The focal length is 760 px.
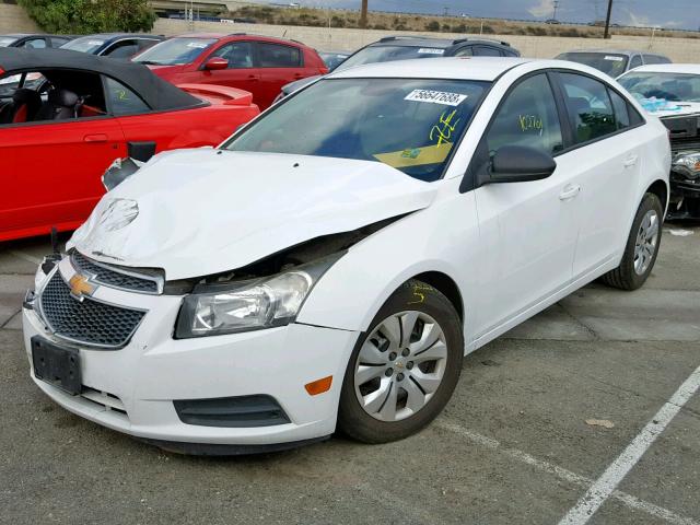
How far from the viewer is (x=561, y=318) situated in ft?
16.3

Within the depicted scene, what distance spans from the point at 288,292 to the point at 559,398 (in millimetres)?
1681

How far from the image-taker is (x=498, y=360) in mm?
4230

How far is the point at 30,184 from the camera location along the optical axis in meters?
5.45

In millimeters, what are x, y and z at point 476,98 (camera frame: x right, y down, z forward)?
(636, -824, 3830)

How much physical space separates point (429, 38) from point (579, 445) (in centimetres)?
853

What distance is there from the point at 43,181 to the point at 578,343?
386cm

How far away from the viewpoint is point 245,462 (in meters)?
3.08

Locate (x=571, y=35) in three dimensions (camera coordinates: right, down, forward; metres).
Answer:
(21.81, -22.35, 74.88)

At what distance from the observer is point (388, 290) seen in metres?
3.01

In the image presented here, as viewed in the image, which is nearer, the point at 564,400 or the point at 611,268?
the point at 564,400

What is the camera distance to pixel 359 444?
3.23 meters

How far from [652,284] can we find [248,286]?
4.00 metres

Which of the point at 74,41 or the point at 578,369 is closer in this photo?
the point at 578,369

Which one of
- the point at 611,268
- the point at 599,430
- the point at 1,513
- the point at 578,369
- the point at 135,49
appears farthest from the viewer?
the point at 135,49

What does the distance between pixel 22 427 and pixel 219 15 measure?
68864 mm

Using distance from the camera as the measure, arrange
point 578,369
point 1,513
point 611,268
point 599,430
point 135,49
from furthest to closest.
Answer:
1. point 135,49
2. point 611,268
3. point 578,369
4. point 599,430
5. point 1,513

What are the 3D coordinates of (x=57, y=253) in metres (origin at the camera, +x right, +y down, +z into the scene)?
(-1.40, -0.04, 3.63)

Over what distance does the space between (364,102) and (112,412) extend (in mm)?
2077

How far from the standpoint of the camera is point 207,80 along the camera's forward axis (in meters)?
10.7

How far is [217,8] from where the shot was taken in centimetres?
6831

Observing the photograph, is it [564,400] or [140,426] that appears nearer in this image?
[140,426]

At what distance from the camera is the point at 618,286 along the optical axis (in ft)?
17.9
